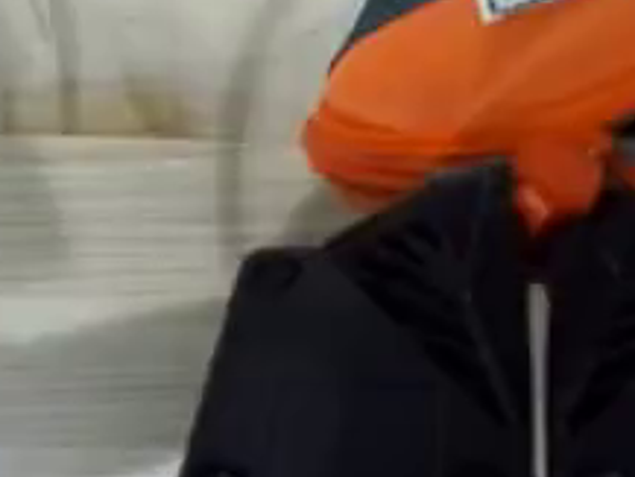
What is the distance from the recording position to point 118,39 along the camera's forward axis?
0.312m

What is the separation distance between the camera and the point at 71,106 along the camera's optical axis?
1.044 feet

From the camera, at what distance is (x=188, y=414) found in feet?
1.084

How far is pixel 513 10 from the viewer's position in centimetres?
24.1

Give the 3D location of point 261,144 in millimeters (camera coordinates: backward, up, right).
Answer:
(-311, 27, -15)

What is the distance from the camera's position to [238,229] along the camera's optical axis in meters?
0.317

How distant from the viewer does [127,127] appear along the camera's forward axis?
0.317m

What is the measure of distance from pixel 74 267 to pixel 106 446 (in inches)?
2.10

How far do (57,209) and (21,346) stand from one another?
0.042m

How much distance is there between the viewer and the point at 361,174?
0.226 meters

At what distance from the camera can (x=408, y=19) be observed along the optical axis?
0.861 feet

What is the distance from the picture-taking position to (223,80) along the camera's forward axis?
30.9 cm

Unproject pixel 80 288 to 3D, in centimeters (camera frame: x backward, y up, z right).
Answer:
(-32.9, -1.3, -6.6)

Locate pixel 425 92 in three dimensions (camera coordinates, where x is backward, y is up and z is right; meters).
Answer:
(-0.224, 0.031, 0.023)
